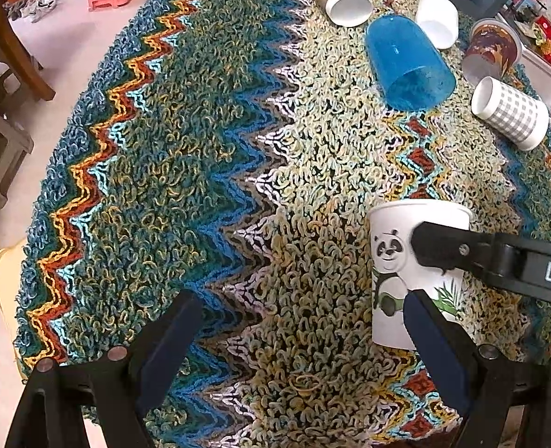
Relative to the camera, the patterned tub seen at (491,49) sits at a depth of 0.223 m.
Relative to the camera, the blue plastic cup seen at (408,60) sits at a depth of 0.190 m.
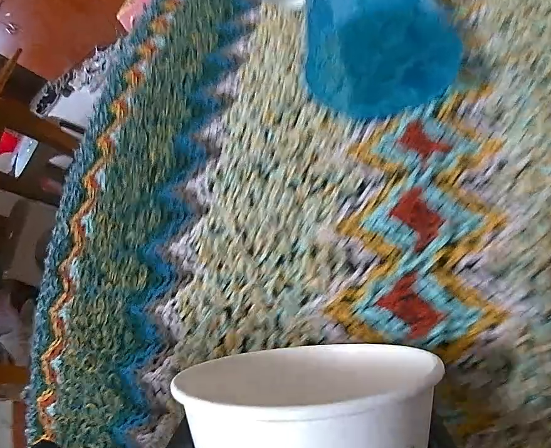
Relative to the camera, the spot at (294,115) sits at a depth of 0.209 m.
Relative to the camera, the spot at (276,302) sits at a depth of 0.170 m.
